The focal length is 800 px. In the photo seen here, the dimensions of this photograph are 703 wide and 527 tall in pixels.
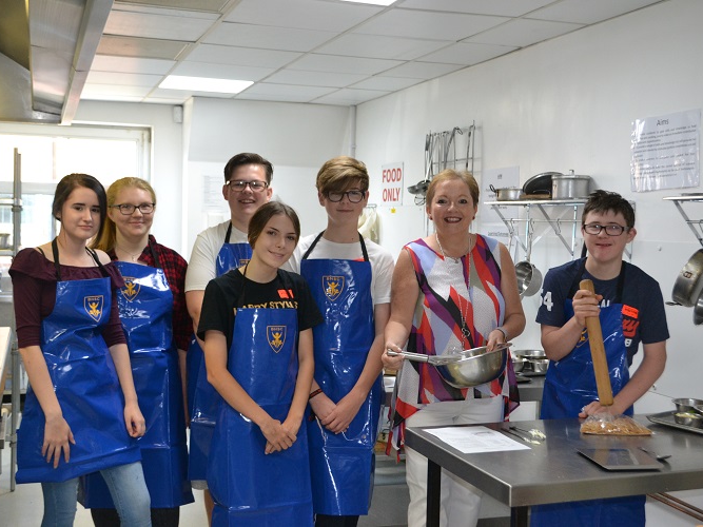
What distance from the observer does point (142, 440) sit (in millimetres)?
2263

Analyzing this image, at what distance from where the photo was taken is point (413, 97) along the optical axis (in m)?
5.46

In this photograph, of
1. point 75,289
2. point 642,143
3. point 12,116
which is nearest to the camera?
point 75,289

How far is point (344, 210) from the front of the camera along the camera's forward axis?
2.24m

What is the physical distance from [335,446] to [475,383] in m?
0.43

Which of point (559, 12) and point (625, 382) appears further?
point (559, 12)

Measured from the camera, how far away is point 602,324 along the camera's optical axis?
2236mm

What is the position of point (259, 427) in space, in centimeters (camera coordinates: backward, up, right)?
(-207, -42, -24)

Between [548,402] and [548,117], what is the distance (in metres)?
2.06

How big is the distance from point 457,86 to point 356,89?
1017 mm

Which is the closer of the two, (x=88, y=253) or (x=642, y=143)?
(x=88, y=253)

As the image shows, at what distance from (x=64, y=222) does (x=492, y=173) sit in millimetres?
2908

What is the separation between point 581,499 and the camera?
1.64 metres

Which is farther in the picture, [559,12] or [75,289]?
[559,12]

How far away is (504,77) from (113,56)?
2253mm

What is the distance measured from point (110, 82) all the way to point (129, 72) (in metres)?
0.49

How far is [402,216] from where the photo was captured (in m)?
5.68

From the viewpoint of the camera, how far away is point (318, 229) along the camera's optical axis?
22.5 feet

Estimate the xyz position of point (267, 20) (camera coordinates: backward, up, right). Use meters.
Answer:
(-3.81, 1.15, -0.40)

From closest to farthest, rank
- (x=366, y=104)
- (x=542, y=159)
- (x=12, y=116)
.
(x=12, y=116) → (x=542, y=159) → (x=366, y=104)

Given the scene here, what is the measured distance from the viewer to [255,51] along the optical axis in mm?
4499

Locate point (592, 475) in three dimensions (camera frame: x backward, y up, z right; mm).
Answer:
(-1645, -434, 494)

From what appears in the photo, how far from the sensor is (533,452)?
1.81m
